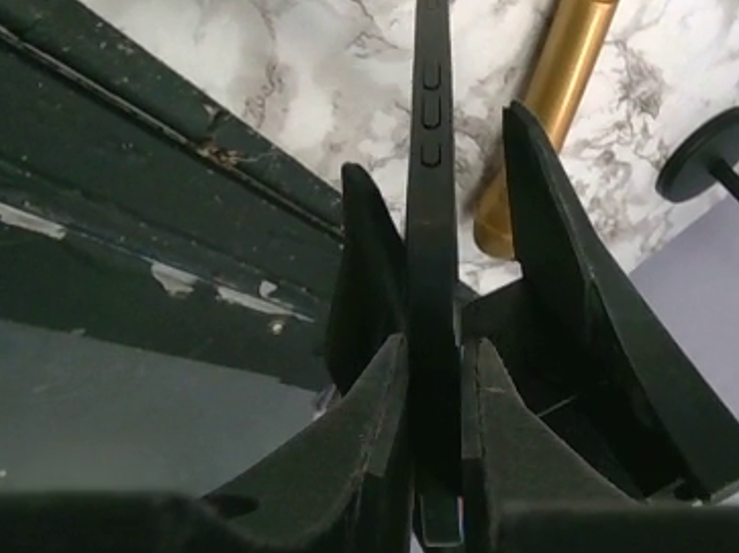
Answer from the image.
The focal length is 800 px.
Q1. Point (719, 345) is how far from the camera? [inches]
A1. ~34.1 inches.

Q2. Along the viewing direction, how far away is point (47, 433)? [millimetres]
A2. ~524 millimetres.

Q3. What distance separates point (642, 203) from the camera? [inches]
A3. ~29.3 inches.

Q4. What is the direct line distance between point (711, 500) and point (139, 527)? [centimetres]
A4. ~2.4 centimetres.

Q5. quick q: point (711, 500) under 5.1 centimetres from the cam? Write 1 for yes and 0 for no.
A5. 1

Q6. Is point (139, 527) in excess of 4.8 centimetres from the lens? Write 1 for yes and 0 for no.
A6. 0

